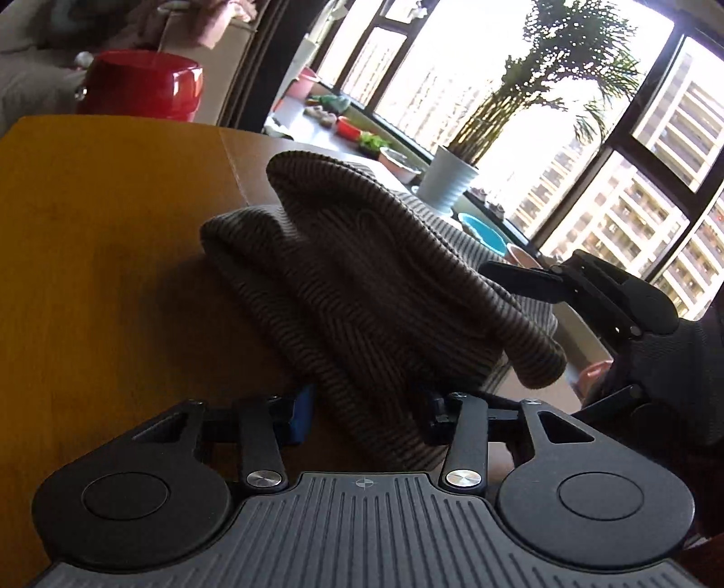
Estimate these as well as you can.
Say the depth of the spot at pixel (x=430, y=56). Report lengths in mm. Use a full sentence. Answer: From the lens, the spot at pixel (x=430, y=56) is about 2203 mm away.
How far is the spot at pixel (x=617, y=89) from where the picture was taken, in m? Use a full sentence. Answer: Seen from the camera, the spot at pixel (x=617, y=89) lies at a depth of 1.208 m.
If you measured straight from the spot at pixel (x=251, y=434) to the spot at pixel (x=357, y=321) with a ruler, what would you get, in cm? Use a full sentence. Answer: The segment joining the spot at pixel (x=251, y=434) and the spot at pixel (x=357, y=321) has a length of 8.0 cm.
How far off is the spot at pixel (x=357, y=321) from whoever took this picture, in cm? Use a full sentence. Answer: The camera sees the spot at pixel (x=357, y=321) at a depth of 14.9 cm.
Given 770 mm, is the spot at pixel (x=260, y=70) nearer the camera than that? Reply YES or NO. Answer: NO.
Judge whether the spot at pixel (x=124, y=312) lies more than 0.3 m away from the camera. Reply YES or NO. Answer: NO.
